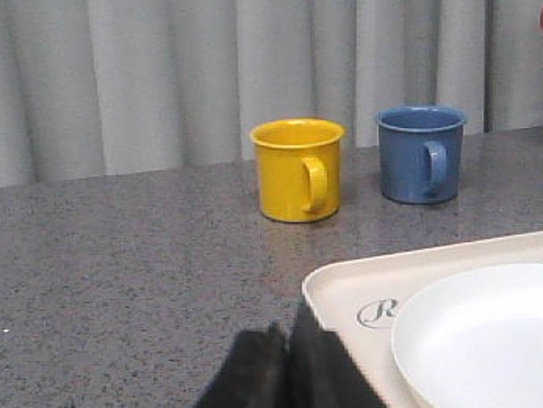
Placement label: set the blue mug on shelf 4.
Which one's nearer, the surface at <22, 388> or the surface at <290, 138>?
the surface at <22, 388>
The grey counter located at <25, 308> or the surface at <168, 99>, which one's closer?
the grey counter located at <25, 308>
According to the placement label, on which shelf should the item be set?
Shelf 4.
What distance is there between the surface at <462, 193> and the surface at <22, 388>?
approx. 409 mm
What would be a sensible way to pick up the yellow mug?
Grasp it by its handle.
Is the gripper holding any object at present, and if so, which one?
No, it does not appear to be holding anything.
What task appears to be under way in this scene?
Possibly arranging tableware on a counter.
Please determine how far apart the grey counter located at <25, 308> and the surface at <235, 193> are.
approx. 245 mm
